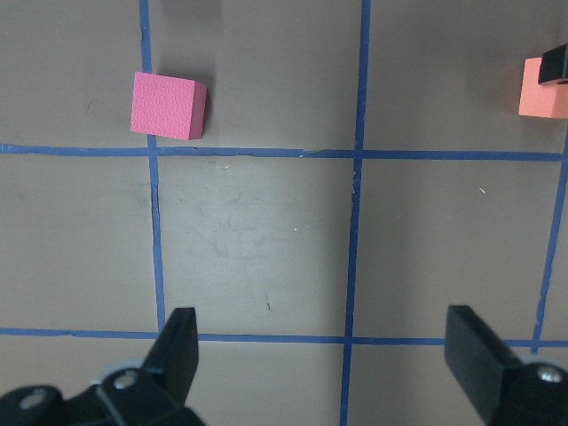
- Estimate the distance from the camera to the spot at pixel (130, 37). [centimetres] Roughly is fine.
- 46cm
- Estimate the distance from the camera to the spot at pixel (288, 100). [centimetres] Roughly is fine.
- 47cm
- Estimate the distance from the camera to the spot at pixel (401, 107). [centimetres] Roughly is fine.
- 47cm
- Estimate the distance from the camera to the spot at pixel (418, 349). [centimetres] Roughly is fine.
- 54cm
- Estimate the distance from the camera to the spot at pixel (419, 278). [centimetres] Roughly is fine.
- 52cm
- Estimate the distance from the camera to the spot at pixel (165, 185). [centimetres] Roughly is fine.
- 50cm
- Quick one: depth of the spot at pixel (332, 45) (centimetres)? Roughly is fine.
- 46cm
